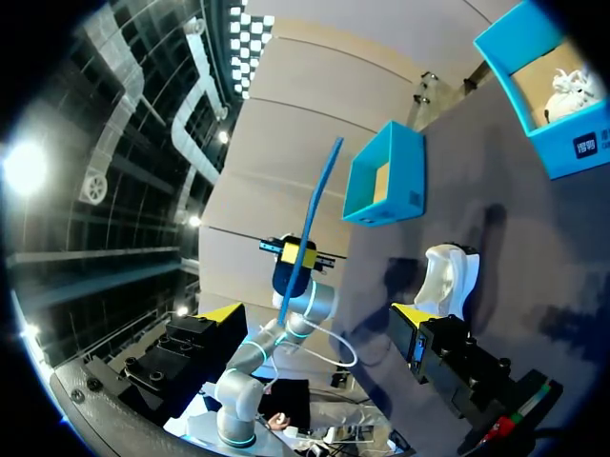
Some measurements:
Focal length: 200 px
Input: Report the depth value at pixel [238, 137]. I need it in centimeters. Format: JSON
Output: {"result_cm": 178.9}
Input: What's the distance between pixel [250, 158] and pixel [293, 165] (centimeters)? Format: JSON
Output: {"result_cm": 45.3}
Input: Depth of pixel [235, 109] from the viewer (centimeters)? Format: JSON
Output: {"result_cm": 493.6}
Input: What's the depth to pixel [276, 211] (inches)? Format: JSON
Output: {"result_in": 73.8}
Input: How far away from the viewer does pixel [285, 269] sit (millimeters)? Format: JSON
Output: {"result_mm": 357}
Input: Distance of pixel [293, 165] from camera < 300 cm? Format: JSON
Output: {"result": true}
